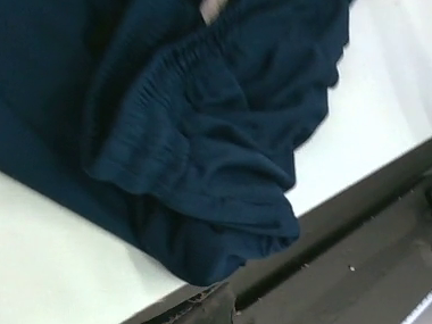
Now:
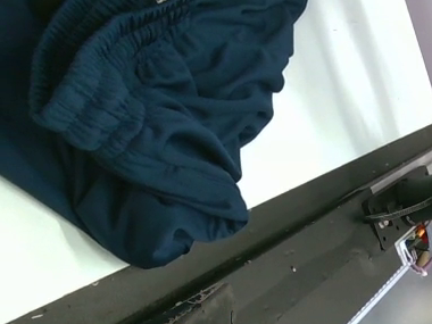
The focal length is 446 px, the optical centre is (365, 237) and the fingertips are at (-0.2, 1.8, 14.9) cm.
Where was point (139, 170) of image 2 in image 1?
[187, 206]
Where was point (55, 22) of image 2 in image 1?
[105, 64]
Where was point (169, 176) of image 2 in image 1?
[217, 207]
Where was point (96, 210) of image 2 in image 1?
[156, 237]
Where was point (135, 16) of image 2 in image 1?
[178, 47]
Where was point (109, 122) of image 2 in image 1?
[155, 167]
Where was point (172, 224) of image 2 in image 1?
[224, 249]
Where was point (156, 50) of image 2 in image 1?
[204, 69]
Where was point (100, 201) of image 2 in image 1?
[159, 229]
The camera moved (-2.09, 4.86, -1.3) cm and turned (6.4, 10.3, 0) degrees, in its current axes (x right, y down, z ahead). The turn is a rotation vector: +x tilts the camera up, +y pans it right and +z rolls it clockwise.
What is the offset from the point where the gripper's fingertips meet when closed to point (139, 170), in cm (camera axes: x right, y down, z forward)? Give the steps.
Same point in image 1: (187, 206)
Lens distortion: small
Without the rotation = (187, 206) rotated by (-6.4, -10.3, 0) degrees = (86, 255)
Parallax in y = 255 − 170 = 85 px
Pixels from centre = 255 − 237 = 18 px
Depth = (focal length × move down − pixels from centre × move ahead) ÷ parallax = (446 × 4.86 − 18 × (-1.3)) ÷ 85 = (2167.56 − (-23.4)) ÷ 85 = 2190.96 ÷ 85 = 25.8 cm
Right of the camera = (x − centre x) × depth ÷ focal length = (139 − 365) × 25.8 ÷ 446 = -13.1 cm
Down from the camera = (y − centre y) × depth ÷ focal length = (170 − 237) × 25.8 ÷ 446 = -3.9 cm
From the fingertips = (right, down, depth) − fingertips = (-13.1, -3.9, 25.8) − (-0.2, 1.8, 14.9) = (-12.9, -5.7, 10.9) cm
Between the fingers? no
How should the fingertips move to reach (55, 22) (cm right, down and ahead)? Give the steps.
Same point in image 1: (105, 64)
Lens distortion: small
Without the rotation = (105, 64) rotated by (-6.4, -10.3, 0) degrees = (-3, 101)
Parallax in y = 101 − 22 = 79 px
Pixels from centre = 101 − 237 = -136 px
Depth = (focal length × move down − pixels from centre × move ahead) ÷ parallax = (446 × 4.86 − (-136) × (-1.3)) ÷ 79 = (2167.56 − 176.8) ÷ 79 = 1990.76 ÷ 79 = 25.2 cm
Right of the camera ≈ -17.8 cm
Down from the camera ≈ -12.3 cm
From the fingertips = (right, down, depth) − fingertips = (-17.8, -12.3, 25.2) − (-0.2, 1.8, 14.9) = (-17.6, -14.1, 10.3) cm
Between the fingers? no
